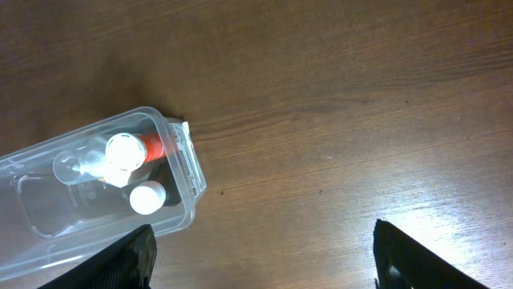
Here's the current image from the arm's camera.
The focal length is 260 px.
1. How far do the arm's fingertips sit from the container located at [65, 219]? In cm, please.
42.2 cm, roughly.
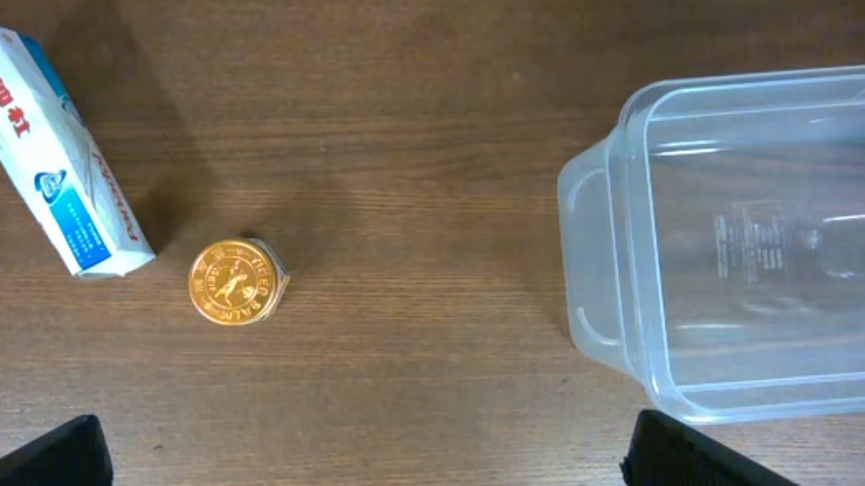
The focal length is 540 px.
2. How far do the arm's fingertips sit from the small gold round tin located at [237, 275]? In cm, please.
15.6 cm, roughly.
